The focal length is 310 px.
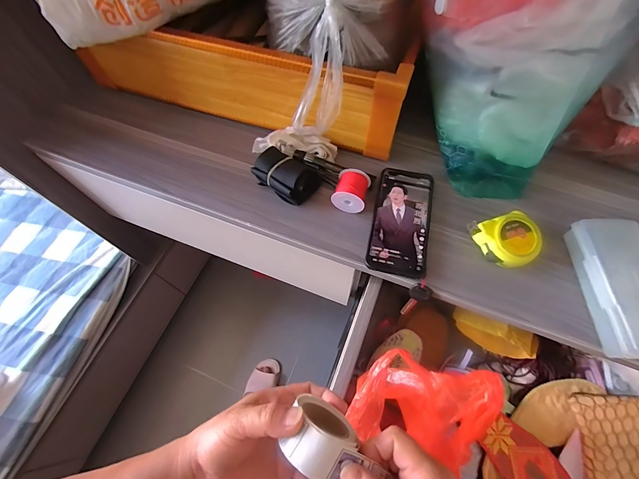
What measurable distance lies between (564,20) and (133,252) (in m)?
0.989

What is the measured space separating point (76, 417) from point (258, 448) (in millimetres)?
887

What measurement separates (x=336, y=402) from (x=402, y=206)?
0.925 ft

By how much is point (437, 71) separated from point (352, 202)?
0.197 m

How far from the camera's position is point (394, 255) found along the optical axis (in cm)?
42.2

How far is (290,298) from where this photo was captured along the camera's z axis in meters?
1.213

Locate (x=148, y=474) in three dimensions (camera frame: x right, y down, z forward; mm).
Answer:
(-128, 176, 235)

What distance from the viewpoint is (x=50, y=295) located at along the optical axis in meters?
0.832

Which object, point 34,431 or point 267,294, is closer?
point 34,431

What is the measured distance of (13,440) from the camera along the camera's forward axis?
0.705m

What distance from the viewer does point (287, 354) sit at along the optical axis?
1159 millimetres

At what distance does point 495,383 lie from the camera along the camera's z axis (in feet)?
0.843

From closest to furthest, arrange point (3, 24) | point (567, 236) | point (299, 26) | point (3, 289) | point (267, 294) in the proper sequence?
point (299, 26), point (567, 236), point (3, 24), point (3, 289), point (267, 294)

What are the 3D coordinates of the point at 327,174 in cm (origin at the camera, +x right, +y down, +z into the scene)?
(1.3, -10.1, 48.5)

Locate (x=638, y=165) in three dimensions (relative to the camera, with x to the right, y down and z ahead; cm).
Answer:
(43.6, -10.2, 43.0)

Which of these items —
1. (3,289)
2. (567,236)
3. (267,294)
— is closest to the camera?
(567,236)

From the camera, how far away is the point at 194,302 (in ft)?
3.769

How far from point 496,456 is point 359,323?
0.849 feet

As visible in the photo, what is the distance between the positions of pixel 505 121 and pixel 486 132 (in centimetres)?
2.3

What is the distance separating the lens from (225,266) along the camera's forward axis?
1.183 meters

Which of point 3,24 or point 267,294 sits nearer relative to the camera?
point 3,24

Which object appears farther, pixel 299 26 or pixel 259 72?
pixel 259 72

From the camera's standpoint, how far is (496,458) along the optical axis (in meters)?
0.434
